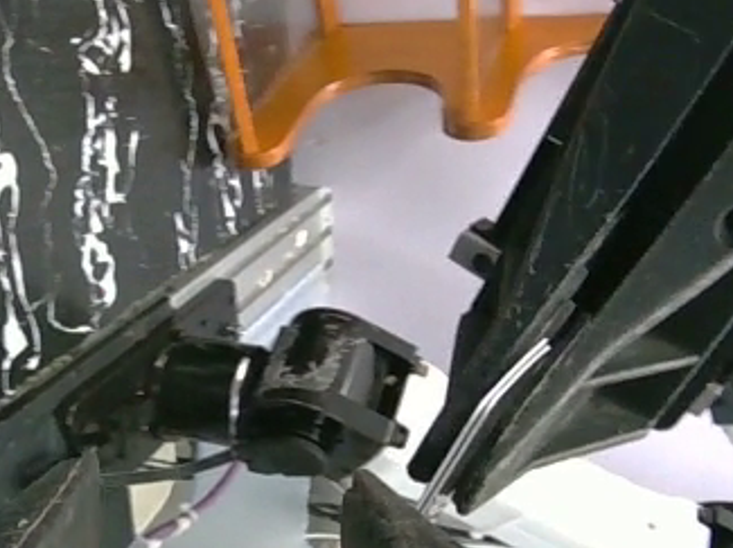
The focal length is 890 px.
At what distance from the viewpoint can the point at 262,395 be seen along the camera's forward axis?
1.510 feet

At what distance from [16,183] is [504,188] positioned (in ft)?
1.431

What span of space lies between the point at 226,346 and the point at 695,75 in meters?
0.349

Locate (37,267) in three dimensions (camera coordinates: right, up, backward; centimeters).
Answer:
(-15.7, 0.4, -40.9)

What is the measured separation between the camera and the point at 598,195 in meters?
0.202

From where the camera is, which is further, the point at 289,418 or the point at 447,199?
the point at 447,199

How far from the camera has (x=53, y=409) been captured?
43.1 cm

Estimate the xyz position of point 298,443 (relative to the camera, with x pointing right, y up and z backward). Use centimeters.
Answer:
(-3.4, -8.6, -44.7)

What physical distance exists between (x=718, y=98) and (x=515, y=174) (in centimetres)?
52.8

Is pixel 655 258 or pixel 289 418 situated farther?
pixel 289 418

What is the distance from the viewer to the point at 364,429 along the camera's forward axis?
44.7 centimetres

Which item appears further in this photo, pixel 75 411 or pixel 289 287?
pixel 289 287

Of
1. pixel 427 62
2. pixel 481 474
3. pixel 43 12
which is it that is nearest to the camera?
pixel 481 474

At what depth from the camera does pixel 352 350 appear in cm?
47.2

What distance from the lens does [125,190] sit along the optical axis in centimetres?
48.0

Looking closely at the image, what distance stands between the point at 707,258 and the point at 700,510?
0.371m

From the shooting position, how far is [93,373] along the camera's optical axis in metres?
0.461

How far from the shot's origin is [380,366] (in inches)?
18.88

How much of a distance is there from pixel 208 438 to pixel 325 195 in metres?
0.321

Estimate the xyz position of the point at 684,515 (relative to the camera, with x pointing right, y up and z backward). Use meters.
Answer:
(0.177, -0.136, -0.514)

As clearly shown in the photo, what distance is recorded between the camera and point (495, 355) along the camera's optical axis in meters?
0.188

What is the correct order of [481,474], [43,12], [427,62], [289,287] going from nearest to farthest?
[481,474] < [43,12] < [427,62] < [289,287]

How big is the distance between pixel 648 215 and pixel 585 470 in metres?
0.325
